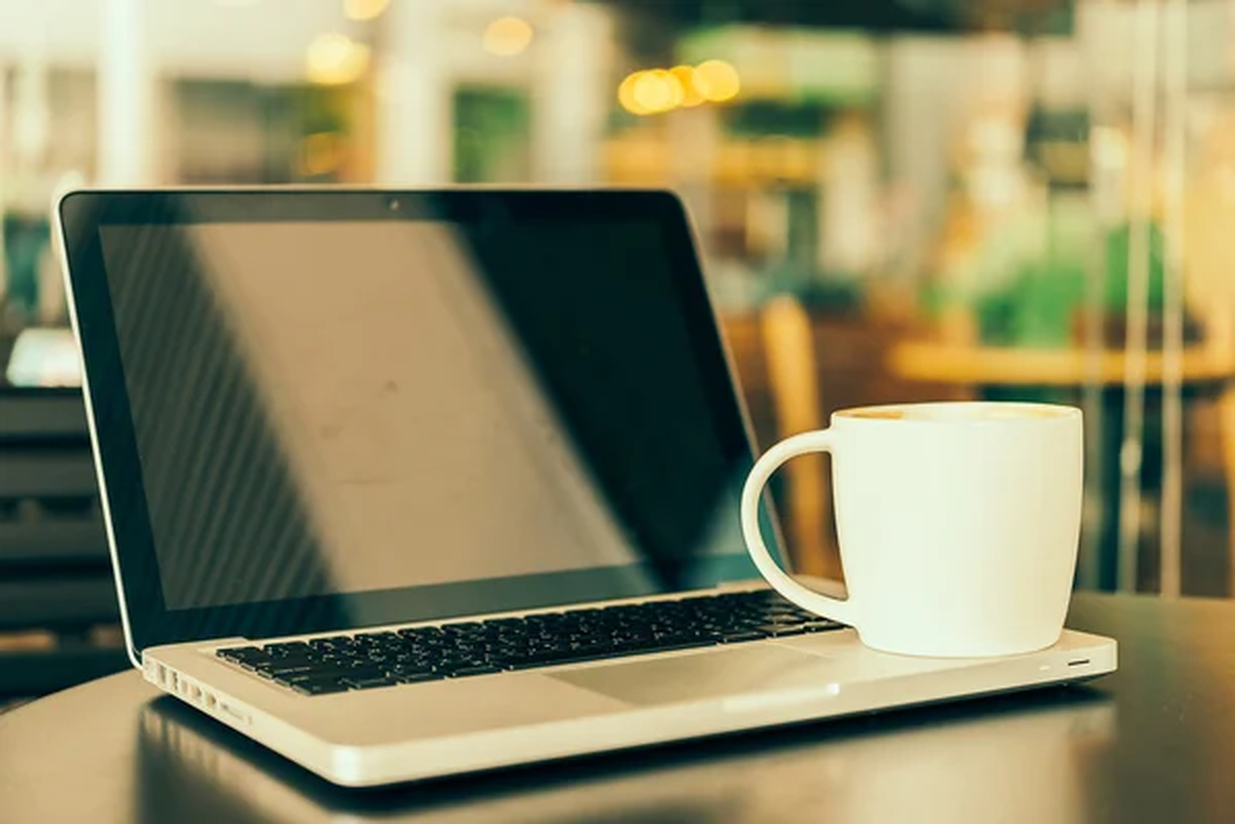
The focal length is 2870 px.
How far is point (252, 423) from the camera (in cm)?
109.1
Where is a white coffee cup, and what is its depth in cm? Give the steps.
Position in the image: (943, 526)
Endpoints: (742, 518), (1079, 530)
Apparent span = sqrt((1079 - 742)^2 + (530 - 518)^2) = 337 px
True span: about 11.4 cm
Distance = focal length * true span / apparent span = 2870 * 11.4 / 337 = 97.1 cm
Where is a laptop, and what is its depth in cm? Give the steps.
Position in the image: (445, 478)
Endpoints: (75, 322), (1112, 668)
Apparent span = sqrt((1112 - 75)^2 + (668 - 322)^2) = 1093 px
True span: about 41.8 cm
Distance = focal length * true span / apparent span = 2870 * 41.8 / 1093 = 109.8 cm
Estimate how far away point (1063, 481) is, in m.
0.976
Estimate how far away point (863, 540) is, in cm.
98.4
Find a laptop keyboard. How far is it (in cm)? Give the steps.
Position in the image: (525, 639)
Endpoints: (223, 658), (840, 627)
Apparent span = sqrt((840 - 223)^2 + (658 - 627)^2) = 618 px
True span: about 21.5 cm
Distance = focal length * true span / apparent span = 2870 * 21.5 / 618 = 99.8 cm
